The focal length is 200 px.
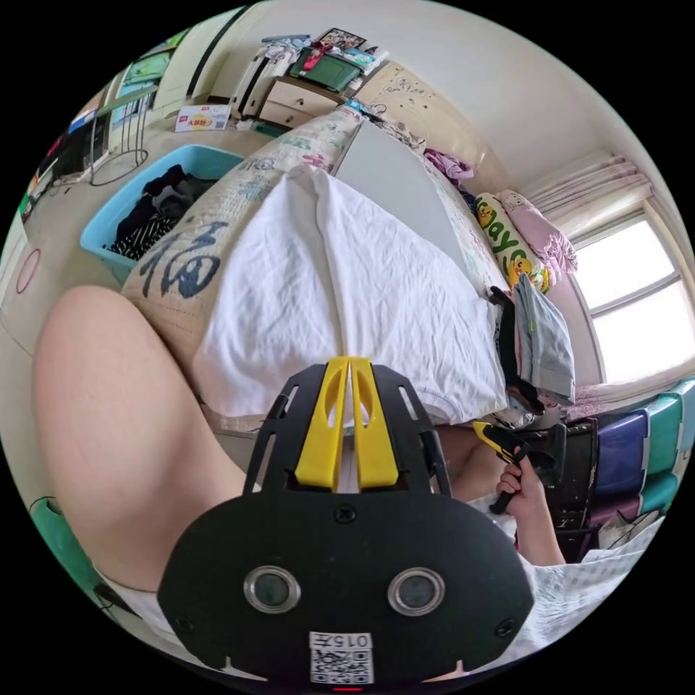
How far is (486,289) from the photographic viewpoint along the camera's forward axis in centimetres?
78.9

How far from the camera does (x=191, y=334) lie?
175mm

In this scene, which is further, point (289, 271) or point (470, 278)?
point (470, 278)

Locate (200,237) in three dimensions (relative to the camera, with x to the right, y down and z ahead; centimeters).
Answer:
(-18.8, -14.9, 18.9)

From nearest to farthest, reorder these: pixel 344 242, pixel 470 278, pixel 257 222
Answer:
pixel 257 222
pixel 344 242
pixel 470 278

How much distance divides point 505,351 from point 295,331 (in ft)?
2.51

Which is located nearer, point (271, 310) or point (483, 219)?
point (271, 310)

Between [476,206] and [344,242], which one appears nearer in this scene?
[344,242]

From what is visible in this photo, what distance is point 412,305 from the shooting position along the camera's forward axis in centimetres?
35.7

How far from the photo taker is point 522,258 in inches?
46.20

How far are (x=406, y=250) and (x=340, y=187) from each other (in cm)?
19.1

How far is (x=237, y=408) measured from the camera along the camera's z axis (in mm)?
210

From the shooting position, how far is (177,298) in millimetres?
164

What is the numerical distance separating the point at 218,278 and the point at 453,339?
0.45 m

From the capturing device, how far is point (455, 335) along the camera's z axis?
437mm

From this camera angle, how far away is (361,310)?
0.28 m

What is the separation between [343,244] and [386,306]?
120 millimetres

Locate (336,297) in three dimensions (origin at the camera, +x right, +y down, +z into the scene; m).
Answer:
(-0.019, -0.082, 0.277)

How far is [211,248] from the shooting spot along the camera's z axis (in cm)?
19.2

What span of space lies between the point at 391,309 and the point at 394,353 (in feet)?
0.23

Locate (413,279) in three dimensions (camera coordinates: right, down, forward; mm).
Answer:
(129, -154, 386)

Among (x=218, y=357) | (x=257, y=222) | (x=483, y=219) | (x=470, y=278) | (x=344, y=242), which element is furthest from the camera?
(x=483, y=219)

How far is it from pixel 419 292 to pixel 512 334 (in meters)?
0.56
